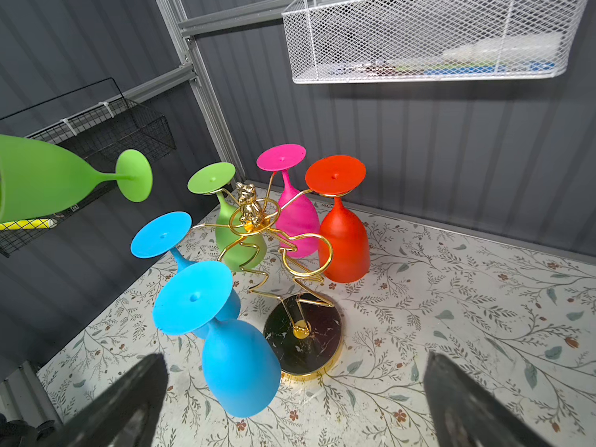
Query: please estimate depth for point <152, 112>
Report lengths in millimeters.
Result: 720 mm.
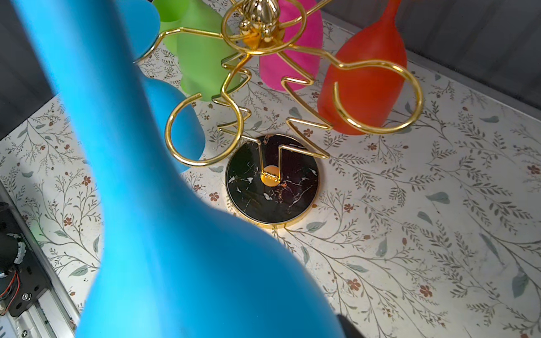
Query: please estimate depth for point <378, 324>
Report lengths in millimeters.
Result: 399 mm.
